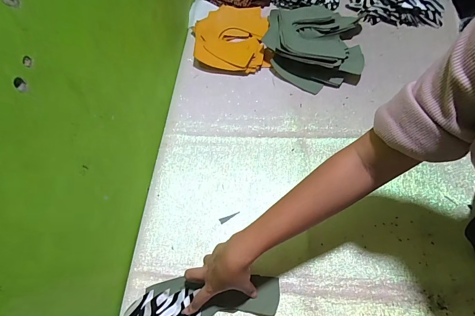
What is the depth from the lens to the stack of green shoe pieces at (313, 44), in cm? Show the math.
Edges: (264, 46), (359, 46)
Actual size across the view ≈ 20.4 cm
Size in the image = 359 − 264 = 95 px
Focal length ≈ 300 px
Distance = focal length × actual size / size in the image = 300 × 20.4 / 95 = 64.4 cm
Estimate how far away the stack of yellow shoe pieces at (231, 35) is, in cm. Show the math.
Edges: (192, 29), (268, 29)
Actual size across the view ≈ 17.1 cm
Size in the image = 268 − 192 = 76 px
Distance = focal length × actual size / size in the image = 300 × 17.1 / 76 = 67.5 cm
